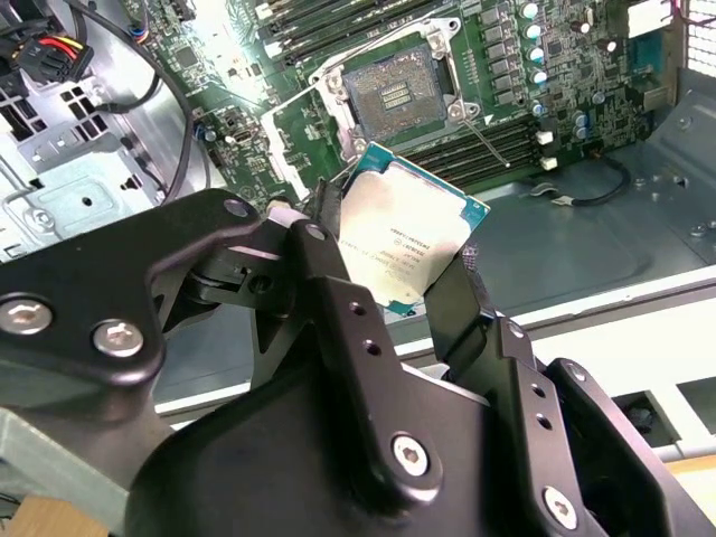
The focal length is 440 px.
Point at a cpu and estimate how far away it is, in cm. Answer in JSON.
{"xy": [410, 235], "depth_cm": 14.7}
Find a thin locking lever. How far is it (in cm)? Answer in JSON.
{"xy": [482, 137], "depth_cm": 31.2}
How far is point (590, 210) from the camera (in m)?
0.279
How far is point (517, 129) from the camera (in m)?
0.309
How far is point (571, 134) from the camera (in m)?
0.312
